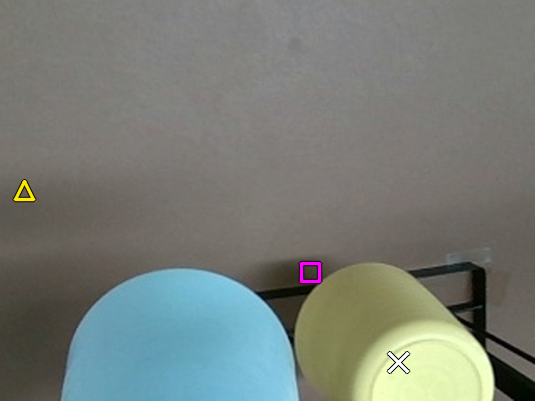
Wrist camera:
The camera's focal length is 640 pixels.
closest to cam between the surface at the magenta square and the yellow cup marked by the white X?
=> The yellow cup marked by the white X
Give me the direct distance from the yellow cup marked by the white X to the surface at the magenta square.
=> Roughly 159 millimetres
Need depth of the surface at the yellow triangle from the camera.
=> Roughly 356 millimetres
